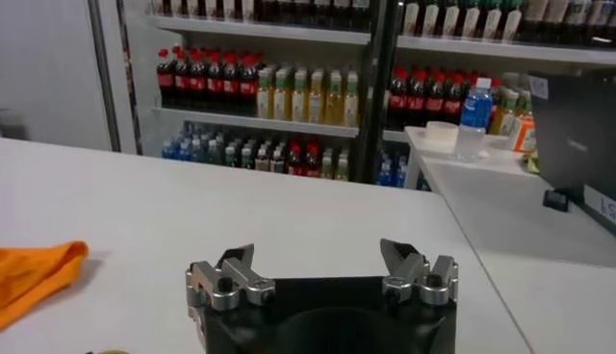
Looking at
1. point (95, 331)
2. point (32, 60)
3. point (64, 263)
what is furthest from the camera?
point (32, 60)

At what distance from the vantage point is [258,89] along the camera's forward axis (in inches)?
51.38

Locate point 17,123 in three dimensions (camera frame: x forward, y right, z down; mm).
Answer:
(2165, -2010, -390)

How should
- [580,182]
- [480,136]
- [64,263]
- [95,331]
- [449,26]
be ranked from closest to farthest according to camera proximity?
[95,331], [64,263], [580,182], [480,136], [449,26]

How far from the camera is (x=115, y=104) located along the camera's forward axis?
2035 millimetres

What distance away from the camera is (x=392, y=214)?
1.732 feet

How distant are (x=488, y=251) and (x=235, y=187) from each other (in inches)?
16.42

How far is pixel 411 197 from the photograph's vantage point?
1.924 feet

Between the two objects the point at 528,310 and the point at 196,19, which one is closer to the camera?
the point at 528,310

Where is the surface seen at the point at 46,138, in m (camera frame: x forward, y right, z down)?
(2.187, -1.833, -0.295)

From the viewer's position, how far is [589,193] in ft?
1.833

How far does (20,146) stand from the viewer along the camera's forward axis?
2.202ft

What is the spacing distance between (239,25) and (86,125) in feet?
5.101

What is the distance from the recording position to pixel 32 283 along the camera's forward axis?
32.3 centimetres

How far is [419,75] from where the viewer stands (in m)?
1.248

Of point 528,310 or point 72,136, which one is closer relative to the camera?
point 528,310

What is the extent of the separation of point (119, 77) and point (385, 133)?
1.694m

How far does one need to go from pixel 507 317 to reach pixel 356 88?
1.058 metres

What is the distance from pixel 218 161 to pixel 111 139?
3.819 feet

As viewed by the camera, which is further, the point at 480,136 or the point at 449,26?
the point at 449,26

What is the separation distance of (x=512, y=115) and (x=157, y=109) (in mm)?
1448

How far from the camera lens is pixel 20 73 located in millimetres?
2022

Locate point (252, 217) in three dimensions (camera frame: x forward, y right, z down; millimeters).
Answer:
(482, -89, 56)
